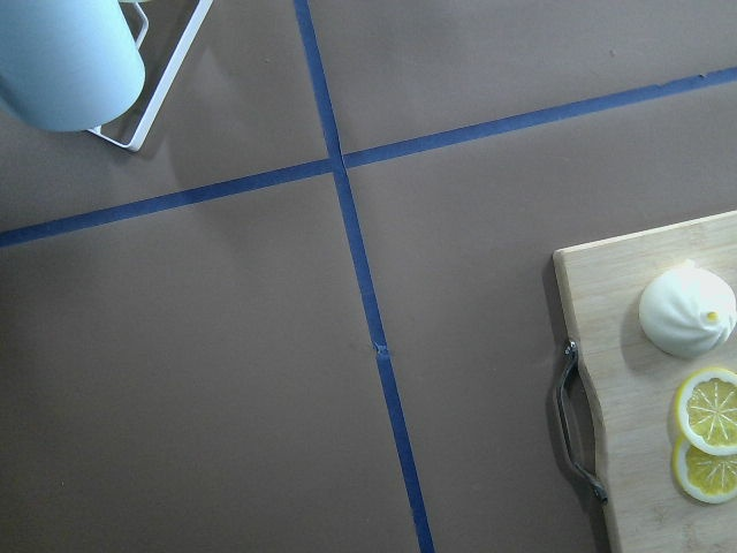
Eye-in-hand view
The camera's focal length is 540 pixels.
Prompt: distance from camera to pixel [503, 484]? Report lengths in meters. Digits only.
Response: 0.382

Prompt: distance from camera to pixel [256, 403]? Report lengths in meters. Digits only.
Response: 0.373

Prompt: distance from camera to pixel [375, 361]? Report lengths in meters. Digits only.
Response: 0.376

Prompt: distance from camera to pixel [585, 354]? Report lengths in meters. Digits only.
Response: 0.367

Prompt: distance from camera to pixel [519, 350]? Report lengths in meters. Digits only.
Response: 0.380

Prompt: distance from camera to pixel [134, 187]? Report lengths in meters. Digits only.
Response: 0.365

